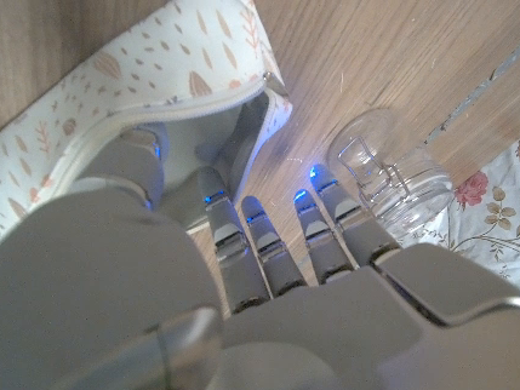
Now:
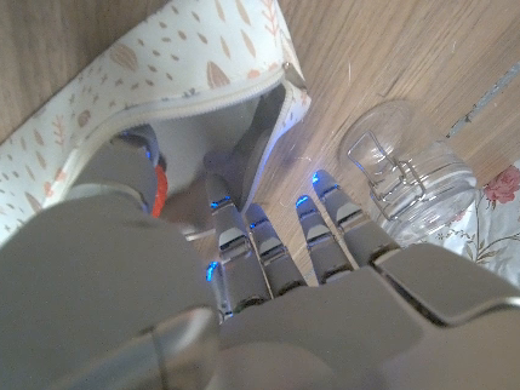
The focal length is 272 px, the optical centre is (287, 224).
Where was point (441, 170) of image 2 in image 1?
[423, 174]
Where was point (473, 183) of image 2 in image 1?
[449, 187]
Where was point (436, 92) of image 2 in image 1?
[417, 102]
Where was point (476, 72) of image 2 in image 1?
[452, 85]
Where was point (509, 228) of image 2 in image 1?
[477, 228]
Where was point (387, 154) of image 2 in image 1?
[373, 158]
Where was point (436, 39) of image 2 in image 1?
[419, 55]
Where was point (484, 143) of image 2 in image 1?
[456, 150]
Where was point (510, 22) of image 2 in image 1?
[482, 43]
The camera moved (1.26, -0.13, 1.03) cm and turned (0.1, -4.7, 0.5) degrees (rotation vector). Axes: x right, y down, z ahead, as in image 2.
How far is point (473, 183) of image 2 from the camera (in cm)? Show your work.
Match in image 1: (449, 187)
Lens distortion: small
Corrected for the turn = (449, 187) rotated by (-0.1, 4.7, -0.5) degrees = (480, 184)
Shift in x = 480 - 473 = 7 px, too small to triangulate
Depth: about 19.2 cm
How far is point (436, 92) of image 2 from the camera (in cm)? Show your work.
Match in image 1: (417, 102)
Lens distortion: small, but non-square pixels can throw off triangulation
Depth: about 23.3 cm
